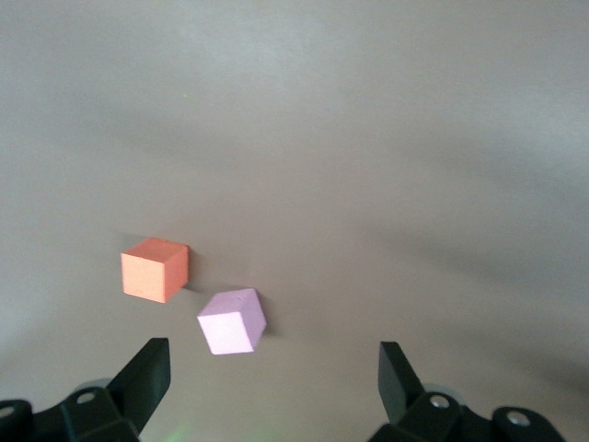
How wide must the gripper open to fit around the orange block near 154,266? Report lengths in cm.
about 8.5 cm
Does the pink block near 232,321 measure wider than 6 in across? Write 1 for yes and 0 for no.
0
